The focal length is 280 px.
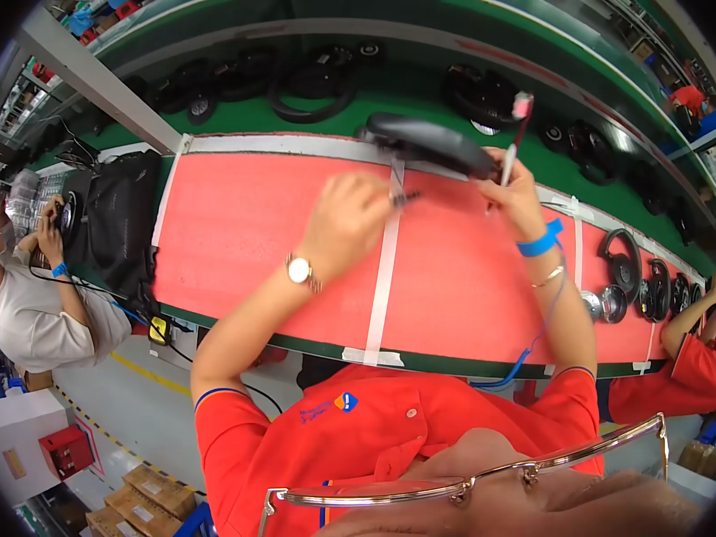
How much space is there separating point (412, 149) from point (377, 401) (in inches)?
11.45

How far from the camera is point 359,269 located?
377mm

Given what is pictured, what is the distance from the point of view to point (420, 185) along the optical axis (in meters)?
0.387

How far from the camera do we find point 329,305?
36.7cm

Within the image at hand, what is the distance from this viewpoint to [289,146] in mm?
411

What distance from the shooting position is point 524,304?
373 mm

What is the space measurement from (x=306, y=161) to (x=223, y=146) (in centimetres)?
16.9

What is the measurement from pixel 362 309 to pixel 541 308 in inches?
10.04

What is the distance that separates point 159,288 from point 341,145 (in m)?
0.394

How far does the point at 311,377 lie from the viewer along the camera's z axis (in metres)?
0.499

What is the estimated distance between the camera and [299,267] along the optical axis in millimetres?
290

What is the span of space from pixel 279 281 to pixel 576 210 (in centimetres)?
53.0

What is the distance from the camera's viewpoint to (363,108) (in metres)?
0.416

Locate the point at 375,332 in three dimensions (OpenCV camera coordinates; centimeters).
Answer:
(2.4, 8.9, 37.2)

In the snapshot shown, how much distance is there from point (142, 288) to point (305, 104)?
42.5 centimetres

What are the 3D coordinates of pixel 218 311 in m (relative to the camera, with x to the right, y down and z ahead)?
(-0.212, 0.065, 0.375)

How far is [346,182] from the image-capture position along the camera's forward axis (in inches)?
10.77

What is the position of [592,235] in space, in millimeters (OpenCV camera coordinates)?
(455, -69, 385)
